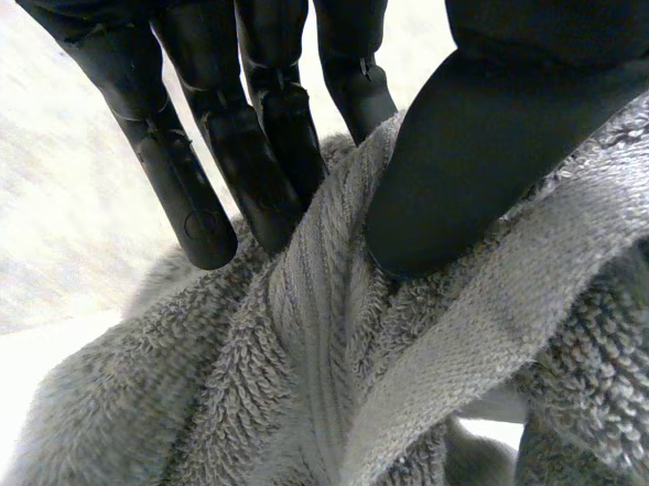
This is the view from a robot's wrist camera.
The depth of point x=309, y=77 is 27.9 inches.
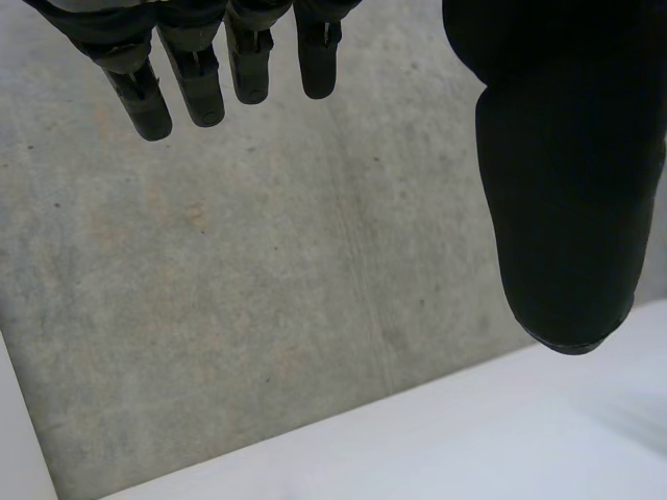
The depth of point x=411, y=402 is 28.3 inches.
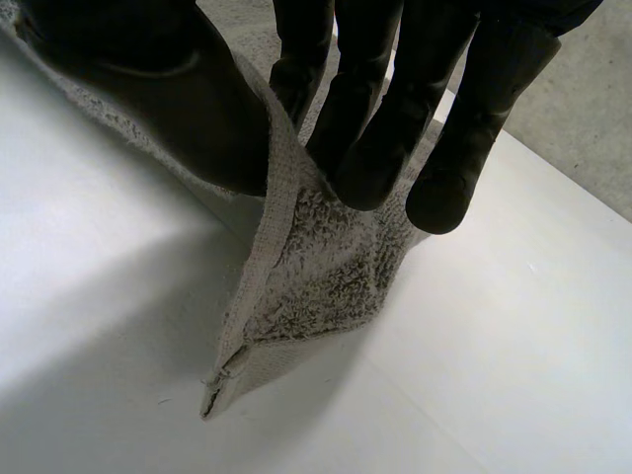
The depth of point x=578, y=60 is 20.1 inches.
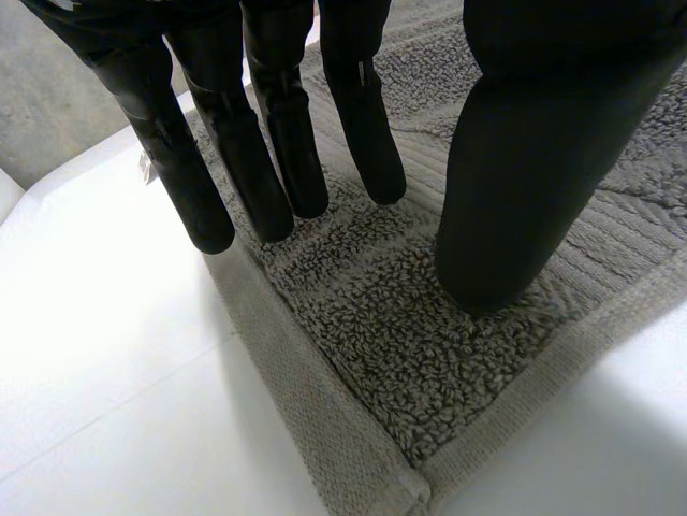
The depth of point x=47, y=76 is 20.8 inches.
